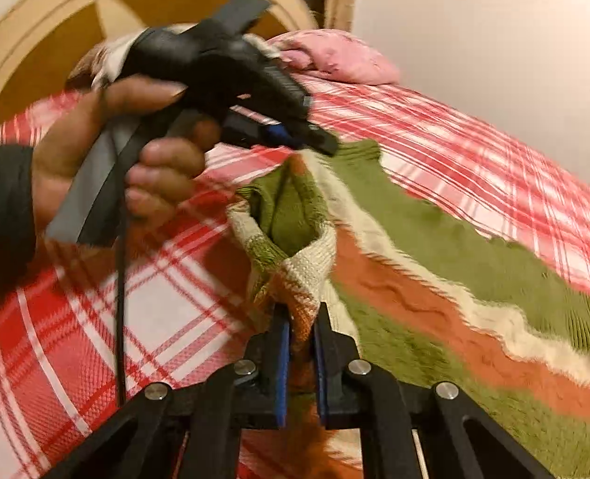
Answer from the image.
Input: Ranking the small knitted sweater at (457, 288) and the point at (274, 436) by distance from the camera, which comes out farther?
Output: the small knitted sweater at (457, 288)
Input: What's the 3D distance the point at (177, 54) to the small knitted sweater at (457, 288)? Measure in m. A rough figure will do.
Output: 0.22 metres
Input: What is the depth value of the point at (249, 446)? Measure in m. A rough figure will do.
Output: 0.10 metres
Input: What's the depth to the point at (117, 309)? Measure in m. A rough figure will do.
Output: 0.14 metres
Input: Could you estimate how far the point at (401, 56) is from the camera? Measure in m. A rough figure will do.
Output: 1.36 metres
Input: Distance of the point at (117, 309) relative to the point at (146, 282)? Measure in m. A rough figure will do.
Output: 0.03 metres
